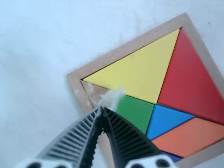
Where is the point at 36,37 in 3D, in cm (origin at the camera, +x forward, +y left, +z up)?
(16.0, 7.7, 4.7)

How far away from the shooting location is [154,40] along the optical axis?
14.0cm

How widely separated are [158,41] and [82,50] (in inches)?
2.83

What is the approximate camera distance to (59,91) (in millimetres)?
154

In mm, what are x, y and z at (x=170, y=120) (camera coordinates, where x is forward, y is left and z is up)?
(135, -50, -31)

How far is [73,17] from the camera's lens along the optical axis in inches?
6.15

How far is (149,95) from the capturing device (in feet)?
0.451

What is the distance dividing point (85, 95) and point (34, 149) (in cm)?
7.4

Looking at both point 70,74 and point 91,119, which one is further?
point 70,74

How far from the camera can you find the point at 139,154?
0.082m

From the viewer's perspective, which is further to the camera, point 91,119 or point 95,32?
point 95,32

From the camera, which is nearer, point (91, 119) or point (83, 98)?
point (91, 119)

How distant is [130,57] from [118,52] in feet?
0.040

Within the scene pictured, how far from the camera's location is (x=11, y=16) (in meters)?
0.164

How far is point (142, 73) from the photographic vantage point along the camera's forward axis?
0.140 metres

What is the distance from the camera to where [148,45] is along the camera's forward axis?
141 mm
